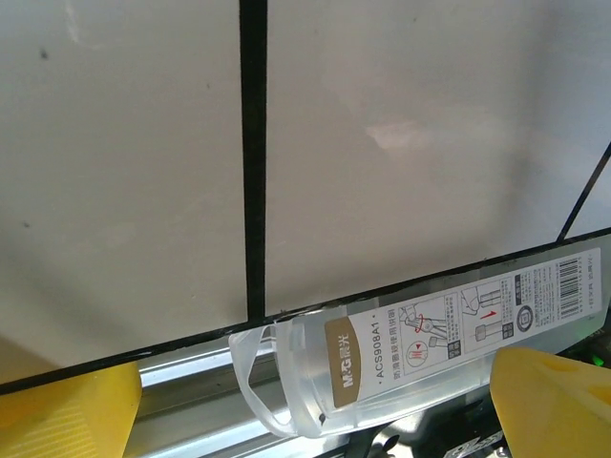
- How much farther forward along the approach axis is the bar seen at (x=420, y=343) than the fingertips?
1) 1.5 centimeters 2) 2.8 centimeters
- 1) 1.5 centimeters
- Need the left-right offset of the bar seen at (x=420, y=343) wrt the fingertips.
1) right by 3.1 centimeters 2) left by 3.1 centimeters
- 1) right by 3.1 centimeters
